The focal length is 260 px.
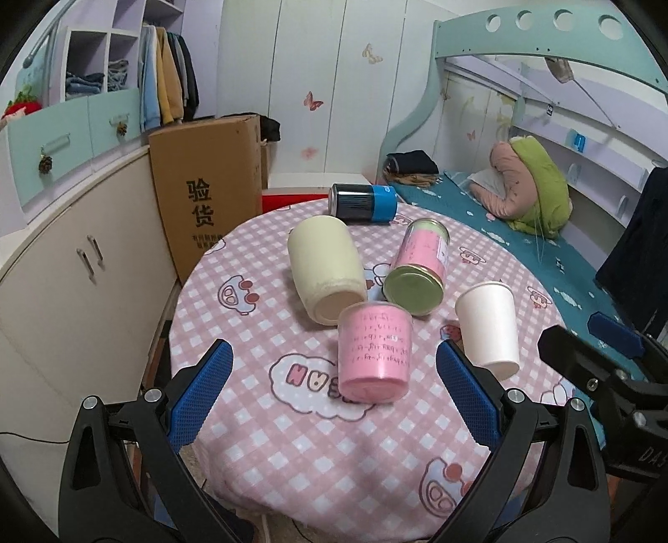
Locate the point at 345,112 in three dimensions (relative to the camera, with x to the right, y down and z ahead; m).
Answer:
(0.073, -1.010, 1.439)

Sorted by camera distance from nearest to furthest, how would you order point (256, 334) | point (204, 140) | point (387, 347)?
point (387, 347), point (256, 334), point (204, 140)

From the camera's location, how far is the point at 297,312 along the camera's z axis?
0.906ft

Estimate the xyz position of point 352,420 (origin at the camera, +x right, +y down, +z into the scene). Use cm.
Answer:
(1.4, 12.4, 18.4)

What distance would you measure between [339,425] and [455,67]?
2047 mm

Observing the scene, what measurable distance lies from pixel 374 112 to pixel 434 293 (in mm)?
1607

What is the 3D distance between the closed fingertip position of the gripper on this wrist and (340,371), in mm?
70

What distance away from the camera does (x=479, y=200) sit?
4.762 feet

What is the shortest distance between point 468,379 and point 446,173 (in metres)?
2.02

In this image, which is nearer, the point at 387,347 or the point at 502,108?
the point at 387,347

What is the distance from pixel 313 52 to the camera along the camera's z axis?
114.8cm

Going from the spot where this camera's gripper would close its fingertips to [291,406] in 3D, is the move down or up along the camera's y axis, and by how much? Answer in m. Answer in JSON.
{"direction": "down", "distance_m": 0.079}

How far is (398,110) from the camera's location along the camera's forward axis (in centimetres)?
145.9

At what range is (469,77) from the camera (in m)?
1.28

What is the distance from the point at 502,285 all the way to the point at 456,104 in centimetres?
185.5

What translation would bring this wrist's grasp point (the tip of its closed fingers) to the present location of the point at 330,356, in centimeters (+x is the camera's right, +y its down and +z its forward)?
(-0.4, 4.8, 10.5)

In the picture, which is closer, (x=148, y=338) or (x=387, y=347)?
(x=387, y=347)

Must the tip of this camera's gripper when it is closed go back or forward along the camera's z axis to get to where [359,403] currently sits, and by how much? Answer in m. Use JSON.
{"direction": "forward", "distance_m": 0.067}

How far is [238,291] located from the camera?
0.29 metres

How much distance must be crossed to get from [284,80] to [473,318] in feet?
5.36

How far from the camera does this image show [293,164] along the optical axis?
1.60 m

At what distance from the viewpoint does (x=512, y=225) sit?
4.053ft

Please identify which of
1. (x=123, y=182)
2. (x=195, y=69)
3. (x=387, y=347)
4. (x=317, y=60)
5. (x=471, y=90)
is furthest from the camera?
(x=471, y=90)

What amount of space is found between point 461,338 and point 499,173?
1.57m

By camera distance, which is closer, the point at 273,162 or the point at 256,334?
the point at 256,334

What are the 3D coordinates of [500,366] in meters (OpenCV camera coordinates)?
(0.149, 0.088, 0.183)

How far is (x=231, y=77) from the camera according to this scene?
1.15 metres
